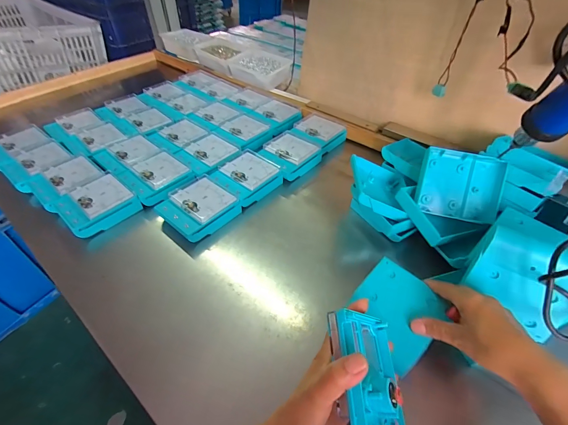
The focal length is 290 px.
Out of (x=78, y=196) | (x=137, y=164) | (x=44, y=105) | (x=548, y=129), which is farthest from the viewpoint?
(x=44, y=105)

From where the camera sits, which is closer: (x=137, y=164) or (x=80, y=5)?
(x=137, y=164)

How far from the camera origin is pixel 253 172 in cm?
57.6

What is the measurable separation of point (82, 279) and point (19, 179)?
11.62 inches

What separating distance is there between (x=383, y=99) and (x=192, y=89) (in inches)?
20.63

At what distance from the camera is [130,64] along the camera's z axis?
1.04 m

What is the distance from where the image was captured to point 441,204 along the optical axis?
1.561 feet

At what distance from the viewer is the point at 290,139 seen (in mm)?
655

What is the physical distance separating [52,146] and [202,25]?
211.0cm

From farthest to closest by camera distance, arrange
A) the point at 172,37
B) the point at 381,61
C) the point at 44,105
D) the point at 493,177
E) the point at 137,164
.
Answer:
the point at 172,37
the point at 44,105
the point at 381,61
the point at 137,164
the point at 493,177

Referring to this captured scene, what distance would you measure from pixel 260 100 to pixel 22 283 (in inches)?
44.04

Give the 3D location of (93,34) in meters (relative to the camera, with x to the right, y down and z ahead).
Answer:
(-0.674, -0.628, 1.033)

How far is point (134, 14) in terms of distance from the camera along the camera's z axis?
3.548 feet

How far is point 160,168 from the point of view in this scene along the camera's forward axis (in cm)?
58.1

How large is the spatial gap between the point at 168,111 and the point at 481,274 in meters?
0.74

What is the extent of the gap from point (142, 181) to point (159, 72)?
77.1 cm

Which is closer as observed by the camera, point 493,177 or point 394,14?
point 493,177

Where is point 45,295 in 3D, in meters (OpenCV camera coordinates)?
(-0.961, 0.333, 1.156)

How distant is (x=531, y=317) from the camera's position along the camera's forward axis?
1.182 feet

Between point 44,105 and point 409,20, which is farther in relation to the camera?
point 44,105

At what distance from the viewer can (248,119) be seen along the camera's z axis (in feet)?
2.38

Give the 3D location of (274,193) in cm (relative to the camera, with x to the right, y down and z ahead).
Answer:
(-2.0, -3.9, 59.4)

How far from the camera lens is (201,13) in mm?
2203
